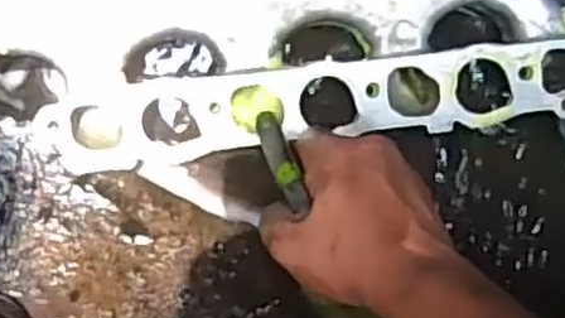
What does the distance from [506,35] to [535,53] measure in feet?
0.104

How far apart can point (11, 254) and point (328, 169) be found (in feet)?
0.877

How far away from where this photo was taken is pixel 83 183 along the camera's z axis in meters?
0.580

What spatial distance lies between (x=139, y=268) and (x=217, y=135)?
5.37 inches

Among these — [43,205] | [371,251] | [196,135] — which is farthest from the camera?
[43,205]

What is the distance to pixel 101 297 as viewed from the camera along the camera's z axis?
1.940ft

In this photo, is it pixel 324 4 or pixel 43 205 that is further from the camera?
pixel 43 205

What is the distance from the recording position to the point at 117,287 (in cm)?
59.2

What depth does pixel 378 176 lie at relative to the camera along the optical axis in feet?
1.466

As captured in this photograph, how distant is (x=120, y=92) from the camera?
51.8 cm

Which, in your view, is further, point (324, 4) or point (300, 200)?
point (324, 4)

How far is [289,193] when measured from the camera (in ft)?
1.512

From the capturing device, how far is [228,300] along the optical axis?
60.1 centimetres

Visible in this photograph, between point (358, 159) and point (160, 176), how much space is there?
0.180 metres

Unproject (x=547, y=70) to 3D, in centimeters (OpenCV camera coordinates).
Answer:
(17.8, -6.0, 56.7)

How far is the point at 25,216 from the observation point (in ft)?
1.907

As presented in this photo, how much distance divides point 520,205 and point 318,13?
0.213 metres

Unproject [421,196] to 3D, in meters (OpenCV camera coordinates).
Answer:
(0.076, 0.021, 0.457)

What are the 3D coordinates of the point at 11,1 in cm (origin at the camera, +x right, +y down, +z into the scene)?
(-16.9, -9.8, 49.8)

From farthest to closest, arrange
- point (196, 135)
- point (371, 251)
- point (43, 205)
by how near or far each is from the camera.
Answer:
point (43, 205) → point (196, 135) → point (371, 251)

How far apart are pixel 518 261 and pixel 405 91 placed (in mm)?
161

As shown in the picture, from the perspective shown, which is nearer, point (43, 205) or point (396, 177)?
point (396, 177)

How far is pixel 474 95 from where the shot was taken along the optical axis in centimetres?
59.2
